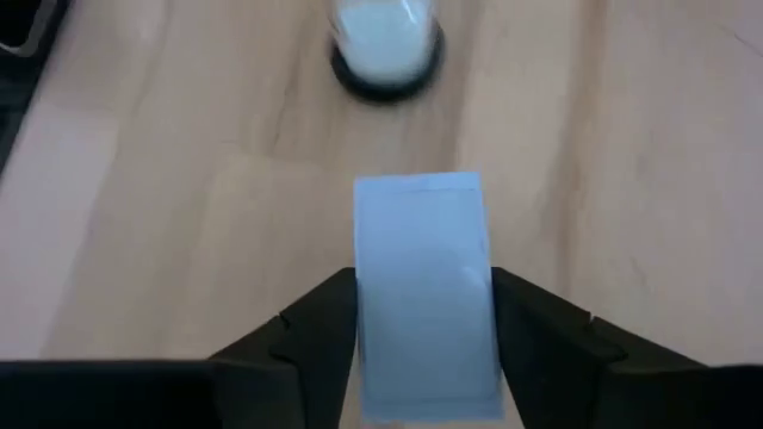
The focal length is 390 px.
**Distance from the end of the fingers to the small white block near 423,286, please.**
1 centimetre

